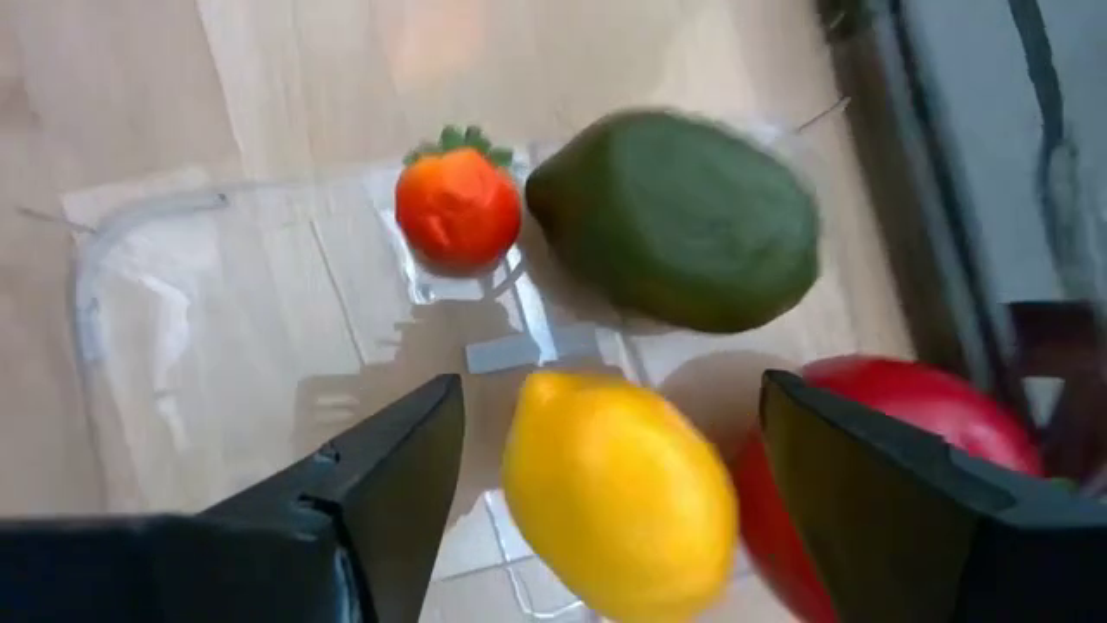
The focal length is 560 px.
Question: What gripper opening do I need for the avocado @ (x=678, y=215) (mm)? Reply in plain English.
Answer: The width across the avocado @ (x=678, y=215) works out to 68 mm.

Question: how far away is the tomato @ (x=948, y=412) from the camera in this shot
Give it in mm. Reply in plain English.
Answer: The tomato @ (x=948, y=412) appears at a camera distance of 115 mm.

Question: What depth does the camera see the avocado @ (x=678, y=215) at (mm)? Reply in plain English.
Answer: The avocado @ (x=678, y=215) lies at roughly 129 mm from the camera.

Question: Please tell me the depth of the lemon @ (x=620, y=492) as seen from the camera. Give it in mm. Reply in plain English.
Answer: The range from the camera to the lemon @ (x=620, y=492) is 112 mm.

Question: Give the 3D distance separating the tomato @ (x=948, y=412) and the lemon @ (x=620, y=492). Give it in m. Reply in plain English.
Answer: Between the tomato @ (x=948, y=412) and the lemon @ (x=620, y=492), the distance is 0.070 m.

